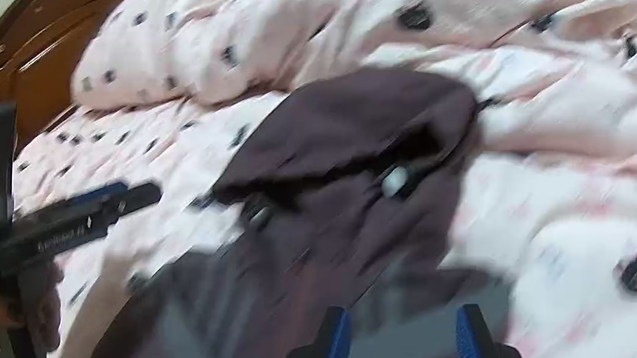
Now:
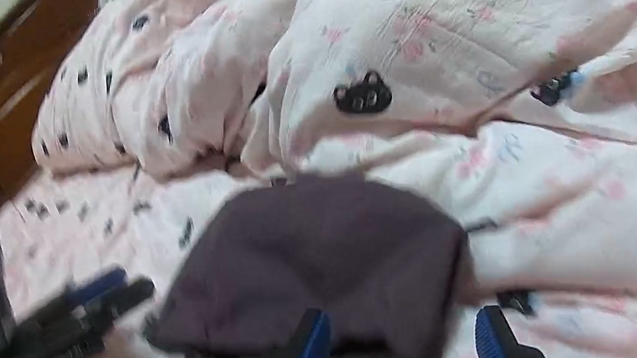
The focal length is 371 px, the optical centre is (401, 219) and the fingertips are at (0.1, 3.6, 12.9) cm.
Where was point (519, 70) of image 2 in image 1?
[520, 11]
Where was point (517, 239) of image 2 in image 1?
[514, 108]
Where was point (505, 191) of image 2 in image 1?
[507, 79]
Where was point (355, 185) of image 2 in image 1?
[404, 71]
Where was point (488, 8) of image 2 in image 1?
out of view
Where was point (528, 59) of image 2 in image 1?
[526, 3]
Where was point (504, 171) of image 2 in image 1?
[507, 68]
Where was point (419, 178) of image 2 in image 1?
[448, 71]
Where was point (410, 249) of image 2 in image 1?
[445, 97]
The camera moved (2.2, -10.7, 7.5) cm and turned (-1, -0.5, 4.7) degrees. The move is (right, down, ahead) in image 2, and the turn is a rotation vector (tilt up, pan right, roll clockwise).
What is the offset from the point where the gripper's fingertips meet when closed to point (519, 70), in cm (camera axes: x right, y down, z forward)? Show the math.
In image 1: (520, 11)
Lens distortion: too large to triangulate
Depth ≈ 19.1 cm
Right of the camera ≈ 6.7 cm
Down from the camera ≈ -8.4 cm
From the fingertips = (right, down, depth) − fingertips = (6.7, -8.4, 19.1) − (0.1, 3.6, 12.9) = (6.6, -12.0, 6.2) cm
Would closing now pinch that exact spot? no
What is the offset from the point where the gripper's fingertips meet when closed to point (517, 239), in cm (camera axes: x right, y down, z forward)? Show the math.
In image 1: (514, 108)
Lens distortion: too large to triangulate
Depth ≈ 18.8 cm
Right of the camera ≈ 6.1 cm
Down from the camera ≈ 1.1 cm
From the fingertips = (right, down, depth) − fingertips = (6.1, 1.1, 18.8) − (0.1, 3.6, 12.9) = (6.0, -2.5, 5.9) cm
Would closing now pinch that exact spot? no
